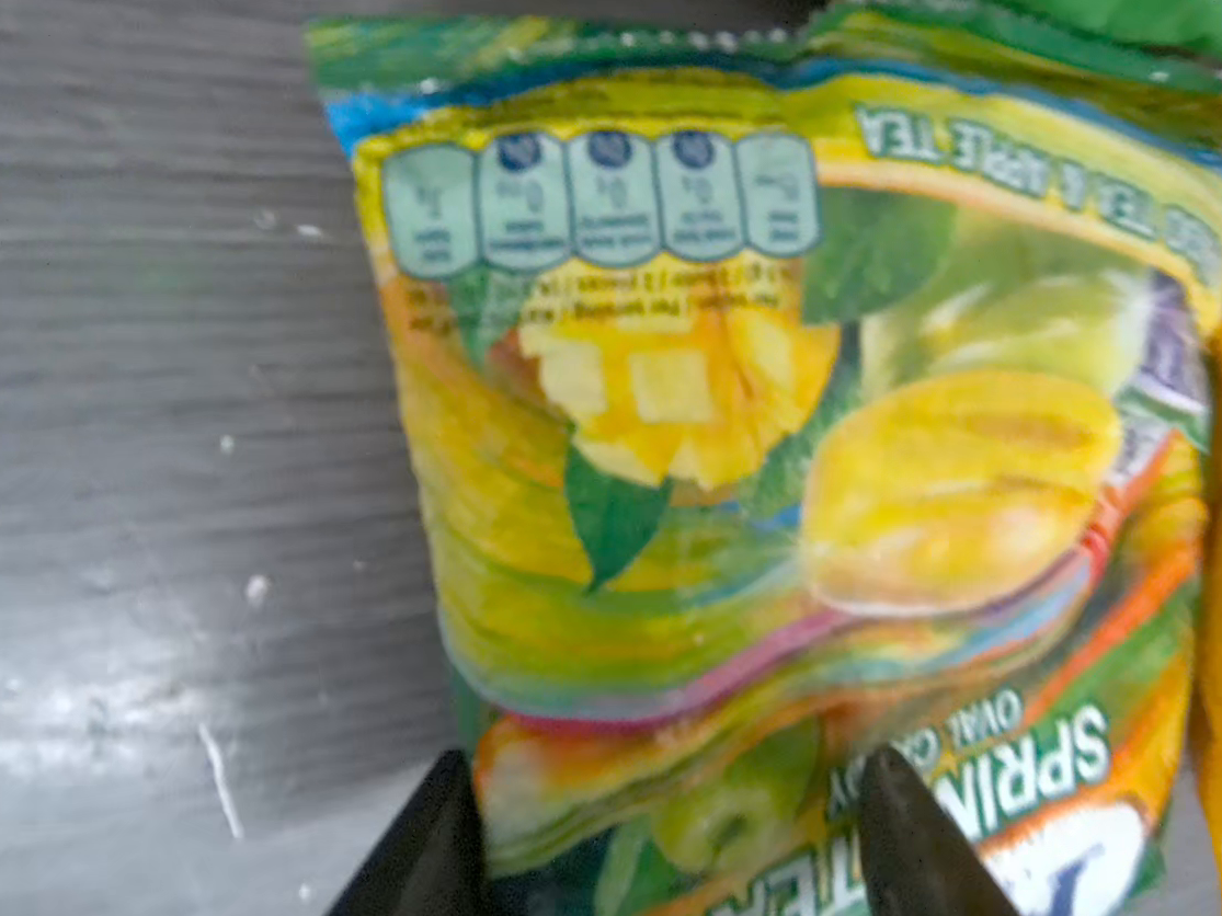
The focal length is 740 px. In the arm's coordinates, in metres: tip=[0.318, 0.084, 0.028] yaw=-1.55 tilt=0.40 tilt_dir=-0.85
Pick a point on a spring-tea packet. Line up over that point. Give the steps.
Spring-tea packet: at (780, 425)
Spot straight below the gripper: (686, 780)
Gap right in the picture: about 0.008 m
Gap up in the picture: about 0.047 m
Picture right, in the arm's axes = (cos(yaw), sin(yaw)) = (cos(-1.55), sin(-1.55)) = (0.021, -1.000)
Picture up, in the arm's axes = (-sin(yaw), cos(yaw)) = (1.000, 0.021)
Move = gap right * picture right + gap up * picture up = 0.008 * (0.021, -1.000) + 0.047 * (1.000, 0.021) = (0.047, -0.007) m
Target = tip + move = (0.318, 0.084) + (0.047, -0.007) = (0.365, 0.077) m
Distance to move = sqrt(0.047^2 + (-0.007)^2) = 0.048 m
Lined up before the move (within 0.02 m)? 0.048 >= 0.02, so no
